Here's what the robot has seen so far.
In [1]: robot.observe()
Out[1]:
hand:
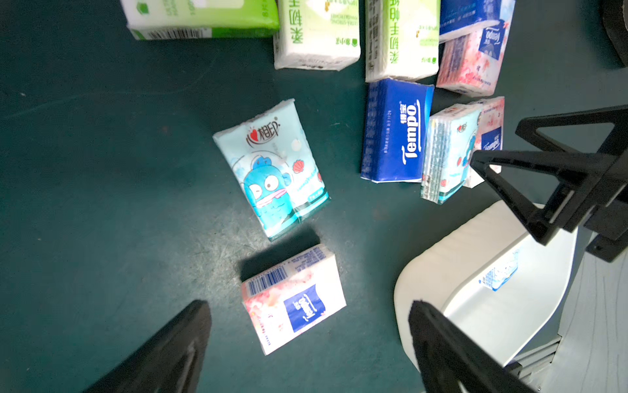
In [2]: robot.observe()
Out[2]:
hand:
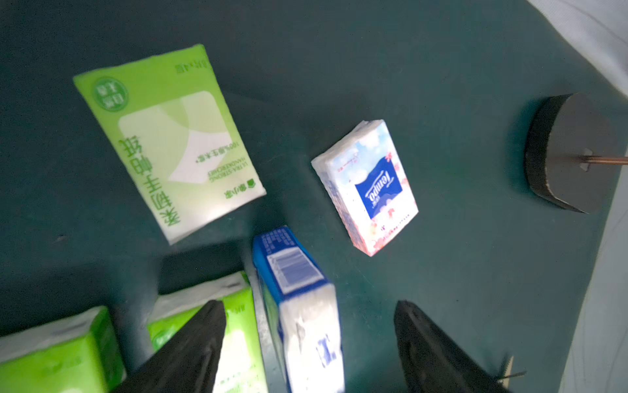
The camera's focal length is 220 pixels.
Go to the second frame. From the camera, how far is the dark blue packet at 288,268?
4 inches
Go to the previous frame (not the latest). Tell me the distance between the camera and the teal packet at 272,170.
5 inches
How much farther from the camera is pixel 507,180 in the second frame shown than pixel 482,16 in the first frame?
4 inches
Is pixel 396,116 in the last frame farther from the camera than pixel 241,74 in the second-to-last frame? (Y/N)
Y
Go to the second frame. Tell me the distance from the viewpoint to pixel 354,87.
6 inches
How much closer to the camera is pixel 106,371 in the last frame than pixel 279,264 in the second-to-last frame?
3 inches
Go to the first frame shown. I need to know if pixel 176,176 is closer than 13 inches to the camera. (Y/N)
Y
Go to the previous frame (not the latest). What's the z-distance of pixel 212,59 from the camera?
5 inches
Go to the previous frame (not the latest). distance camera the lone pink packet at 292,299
6 inches
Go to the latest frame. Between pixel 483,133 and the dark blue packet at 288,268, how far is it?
9 inches
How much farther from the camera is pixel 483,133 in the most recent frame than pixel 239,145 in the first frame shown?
4 inches
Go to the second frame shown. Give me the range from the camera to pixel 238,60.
5 inches
